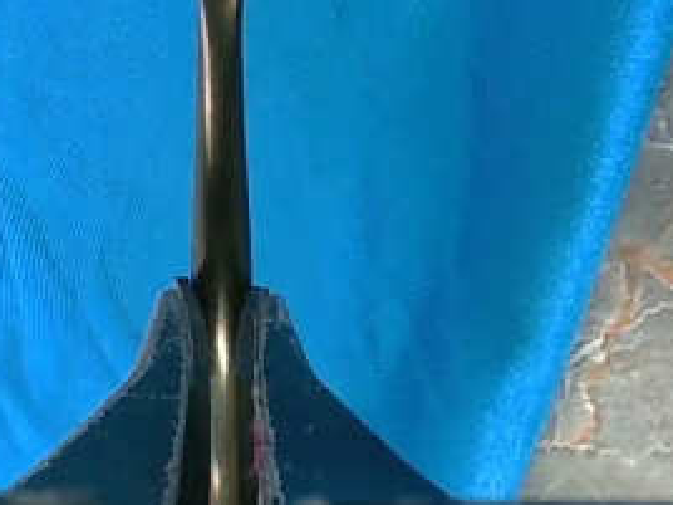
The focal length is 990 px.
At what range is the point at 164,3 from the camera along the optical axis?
16.7 centimetres

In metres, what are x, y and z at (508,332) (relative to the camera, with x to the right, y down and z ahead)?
(0.027, 0.012, 0.160)

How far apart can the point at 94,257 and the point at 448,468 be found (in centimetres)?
8.8

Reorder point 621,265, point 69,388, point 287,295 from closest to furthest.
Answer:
point 621,265
point 287,295
point 69,388

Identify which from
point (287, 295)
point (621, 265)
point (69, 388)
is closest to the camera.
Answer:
point (621, 265)

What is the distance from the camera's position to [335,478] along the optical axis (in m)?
0.083

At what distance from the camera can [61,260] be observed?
221mm

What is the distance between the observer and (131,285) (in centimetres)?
21.0

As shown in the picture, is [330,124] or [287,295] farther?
[287,295]

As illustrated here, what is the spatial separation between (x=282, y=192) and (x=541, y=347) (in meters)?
0.050

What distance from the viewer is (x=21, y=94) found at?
20.0cm

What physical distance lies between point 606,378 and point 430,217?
37 mm

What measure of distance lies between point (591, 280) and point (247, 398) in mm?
66

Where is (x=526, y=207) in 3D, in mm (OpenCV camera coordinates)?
(27, -7, 147)

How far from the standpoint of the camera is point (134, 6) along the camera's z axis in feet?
0.560

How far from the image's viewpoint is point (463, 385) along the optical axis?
17.0cm

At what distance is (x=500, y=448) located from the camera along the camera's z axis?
0.171 m

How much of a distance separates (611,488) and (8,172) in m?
0.139

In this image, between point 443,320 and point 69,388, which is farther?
point 69,388

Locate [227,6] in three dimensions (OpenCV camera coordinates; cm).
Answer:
(-1.4, -3.2, 12.3)

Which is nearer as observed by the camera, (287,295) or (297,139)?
(297,139)

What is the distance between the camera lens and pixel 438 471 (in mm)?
182

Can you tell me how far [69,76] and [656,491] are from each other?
0.422ft
